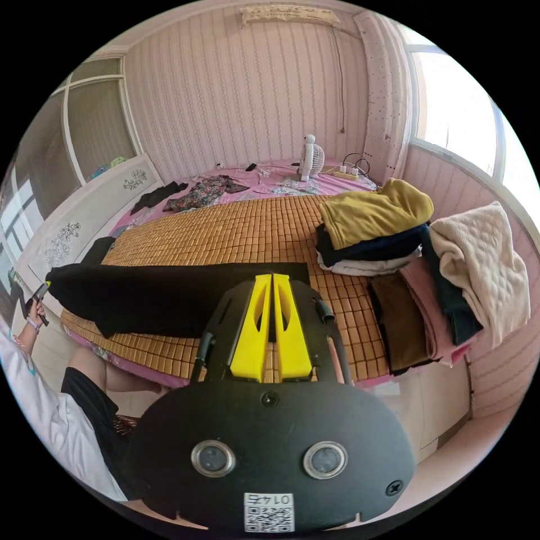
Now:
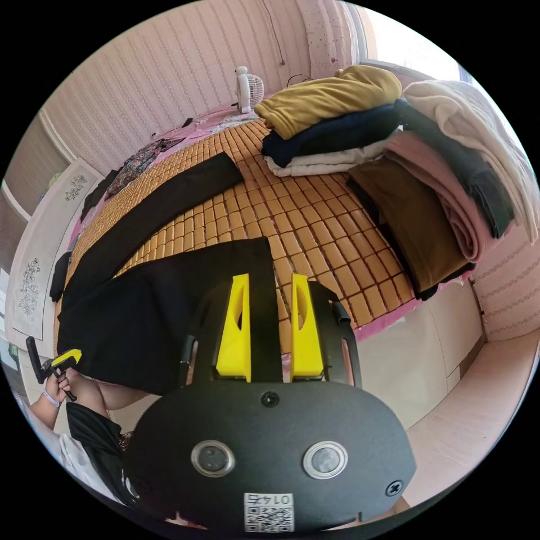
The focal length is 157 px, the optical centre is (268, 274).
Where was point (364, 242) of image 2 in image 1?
[366, 332]
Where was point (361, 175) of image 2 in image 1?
[378, 287]
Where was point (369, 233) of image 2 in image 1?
[371, 327]
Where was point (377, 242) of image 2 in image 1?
[374, 334]
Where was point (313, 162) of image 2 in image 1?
[349, 266]
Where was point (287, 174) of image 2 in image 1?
[328, 269]
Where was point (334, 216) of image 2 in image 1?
[351, 311]
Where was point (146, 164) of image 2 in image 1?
[211, 198]
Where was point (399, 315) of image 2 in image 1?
[377, 382]
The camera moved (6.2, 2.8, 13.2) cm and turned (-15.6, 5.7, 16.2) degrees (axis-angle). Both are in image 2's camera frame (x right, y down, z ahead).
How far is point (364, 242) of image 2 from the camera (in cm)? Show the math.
Same point in image 1: (366, 332)
Lens distortion: too large to triangulate
Estimated depth ≈ 19.3 cm
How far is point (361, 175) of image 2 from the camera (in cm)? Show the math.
Same point in image 1: (378, 287)
Lens distortion: too large to triangulate
Estimated depth ≈ 19.9 cm
